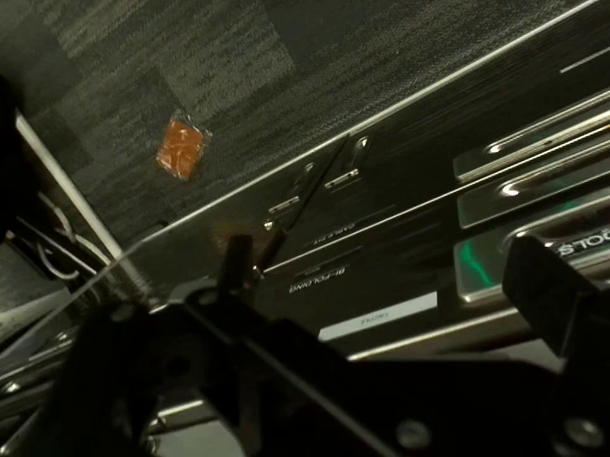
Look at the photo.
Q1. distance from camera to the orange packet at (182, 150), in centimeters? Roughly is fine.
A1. 117 centimeters

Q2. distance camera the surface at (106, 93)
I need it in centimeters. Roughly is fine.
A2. 116 centimeters

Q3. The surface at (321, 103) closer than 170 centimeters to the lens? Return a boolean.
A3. true

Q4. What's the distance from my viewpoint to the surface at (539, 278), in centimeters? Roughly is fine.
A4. 14 centimeters

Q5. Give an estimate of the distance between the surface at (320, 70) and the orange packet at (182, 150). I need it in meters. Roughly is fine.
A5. 0.41 meters

